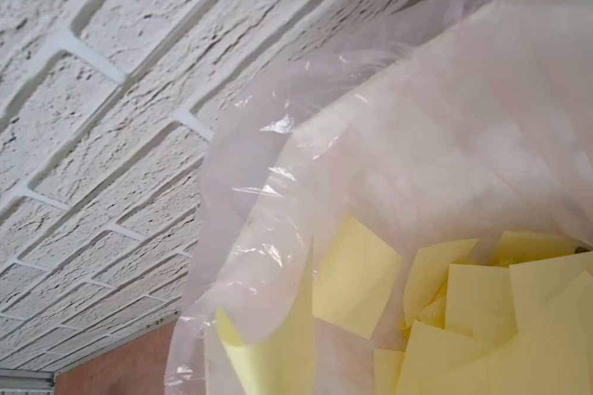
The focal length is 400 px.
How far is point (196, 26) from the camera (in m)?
0.253
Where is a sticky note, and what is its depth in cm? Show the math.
Position in the image: (357, 273)
Opposite edges: (334, 324), (376, 235)
Size in the image = √((376 - 334)² + (324 - 235)²) = 98 px
Physical size ≈ 4.9 cm
Distance from the camera = focal length · physical size / size in the image = 400 · 4.9 / 98 = 20.0 cm
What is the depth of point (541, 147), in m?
0.182
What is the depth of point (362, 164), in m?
0.188
